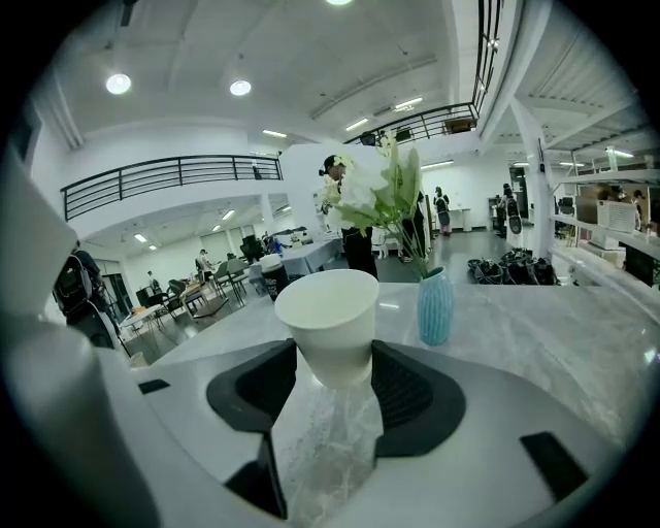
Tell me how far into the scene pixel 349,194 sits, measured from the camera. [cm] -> approximately 17.9 cm
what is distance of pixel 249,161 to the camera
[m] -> approximately 3.742 m
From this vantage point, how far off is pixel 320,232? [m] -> approximately 4.118 m
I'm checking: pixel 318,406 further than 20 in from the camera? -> no
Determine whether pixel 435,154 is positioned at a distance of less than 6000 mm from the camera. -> yes
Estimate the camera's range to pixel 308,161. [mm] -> approximately 3670 mm
